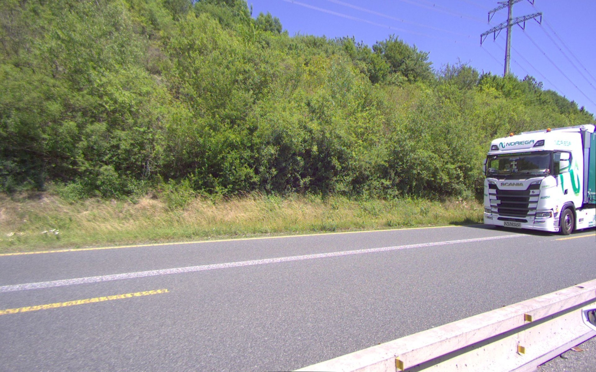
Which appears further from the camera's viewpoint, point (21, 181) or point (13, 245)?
point (21, 181)

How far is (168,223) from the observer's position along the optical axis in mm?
9957

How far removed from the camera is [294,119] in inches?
507

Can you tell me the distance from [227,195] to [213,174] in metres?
1.13

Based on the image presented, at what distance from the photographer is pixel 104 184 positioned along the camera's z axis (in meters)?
10.5

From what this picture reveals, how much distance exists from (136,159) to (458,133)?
1768cm

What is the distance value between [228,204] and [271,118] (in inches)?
156

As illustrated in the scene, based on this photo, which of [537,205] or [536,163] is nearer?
[537,205]

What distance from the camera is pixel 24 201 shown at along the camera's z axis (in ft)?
30.1

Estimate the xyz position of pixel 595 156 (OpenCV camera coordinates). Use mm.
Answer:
(12384, -1278, 12808)

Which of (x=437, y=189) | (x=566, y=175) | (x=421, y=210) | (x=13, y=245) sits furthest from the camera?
(x=437, y=189)

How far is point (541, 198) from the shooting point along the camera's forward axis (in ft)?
38.4

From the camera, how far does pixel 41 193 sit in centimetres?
970

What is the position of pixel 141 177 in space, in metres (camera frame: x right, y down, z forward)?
(-6.00, -0.39, 11.52)

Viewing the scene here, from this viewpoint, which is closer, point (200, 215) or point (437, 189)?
point (200, 215)

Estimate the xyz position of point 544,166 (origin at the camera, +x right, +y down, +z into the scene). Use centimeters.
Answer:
(1016, -88, 1270)

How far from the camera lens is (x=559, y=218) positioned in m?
11.4

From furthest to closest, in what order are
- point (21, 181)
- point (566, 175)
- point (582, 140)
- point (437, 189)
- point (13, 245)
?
point (437, 189) > point (582, 140) > point (566, 175) > point (21, 181) > point (13, 245)

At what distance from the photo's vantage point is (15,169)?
962cm

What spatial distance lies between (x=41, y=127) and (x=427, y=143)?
58.5 ft

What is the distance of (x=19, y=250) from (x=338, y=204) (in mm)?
11059

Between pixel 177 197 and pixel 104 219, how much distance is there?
244 cm

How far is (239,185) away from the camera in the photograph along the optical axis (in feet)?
41.5
